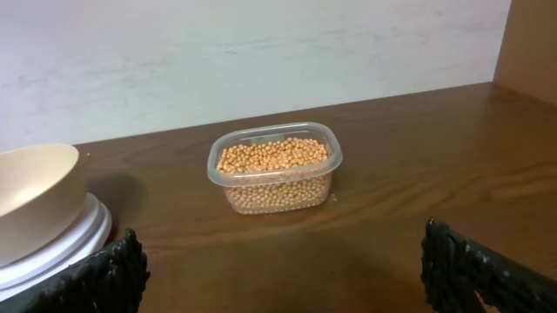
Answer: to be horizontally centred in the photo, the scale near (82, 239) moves right.
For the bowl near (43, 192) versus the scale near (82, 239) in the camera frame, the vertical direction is up.
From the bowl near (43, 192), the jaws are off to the right as seen in the photo.
